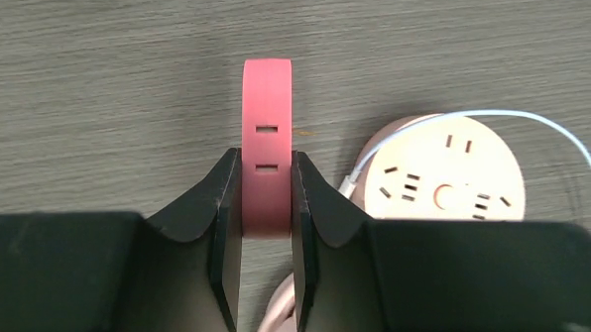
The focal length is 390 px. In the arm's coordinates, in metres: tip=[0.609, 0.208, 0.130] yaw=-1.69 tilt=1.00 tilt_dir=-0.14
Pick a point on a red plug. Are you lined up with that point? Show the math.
Red plug: pixel (267, 147)
Going straight down, the gripper lands at: (267, 158)
Error right in the image ≈ 0.000 m
Error up in the image ≈ 0.004 m
Image right, in the arm's axes = (cos(yaw), sin(yaw)) = (cos(-1.69), sin(-1.69)) = (-0.119, -0.993)
Image up, in the arm's axes = (-sin(yaw), cos(yaw)) = (0.993, -0.119)
Move = error right × image right + error up × image up = 0.000 × (-0.119, -0.993) + 0.004 × (0.993, -0.119) = (0.004, 0.000) m
Goal = tip + move = (0.609, 0.208) + (0.004, 0.000) = (0.613, 0.208) m
Length of the move = √(0.004² + 0.000²) = 0.004 m
Lined up (within 0.02 m)? 0.004 < 0.02, so yes
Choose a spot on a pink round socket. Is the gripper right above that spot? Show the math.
Pink round socket: pixel (447, 176)
Going straight down, the gripper lands at: (267, 158)
Error right in the image ≈ 0.109 m
Error up in the image ≈ -0.009 m
Image right, in the arm's axes = (cos(yaw), sin(yaw)) = (cos(-1.69), sin(-1.69)) = (-0.119, -0.993)
Image up, in the arm's axes = (-sin(yaw), cos(yaw)) = (0.993, -0.119)
Move = error right × image right + error up × image up = 0.109 × (-0.119, -0.993) + (-0.009) × (0.993, -0.119) = (-0.022, -0.107) m
Goal = tip + move = (0.609, 0.208) + (-0.022, -0.107) = (0.587, 0.101) m
Length of the move = √((-0.022)² + (-0.107)²) = 0.109 m
Lined up (within 0.02 m)? 0.109 ≥ 0.02, so no
